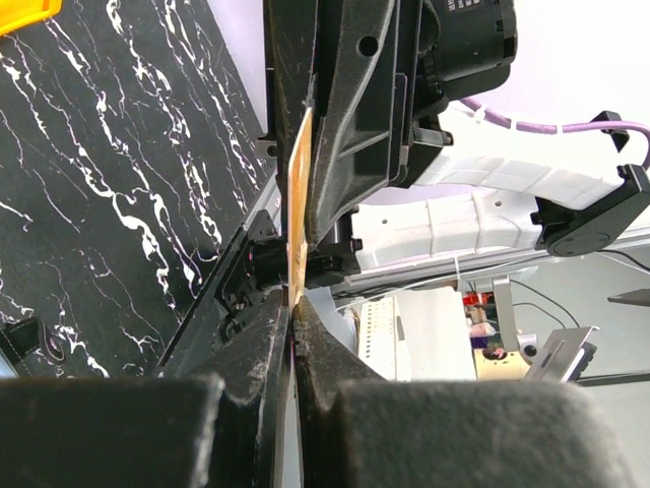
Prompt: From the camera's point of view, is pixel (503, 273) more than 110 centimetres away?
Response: No.

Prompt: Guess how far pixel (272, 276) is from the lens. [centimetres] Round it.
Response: 55 centimetres.

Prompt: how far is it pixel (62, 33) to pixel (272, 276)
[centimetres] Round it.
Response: 33 centimetres.

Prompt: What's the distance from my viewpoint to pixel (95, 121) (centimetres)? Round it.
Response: 36 centimetres.

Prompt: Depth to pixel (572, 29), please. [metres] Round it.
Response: 0.63 metres.

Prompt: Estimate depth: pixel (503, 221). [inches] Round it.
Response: 18 inches.

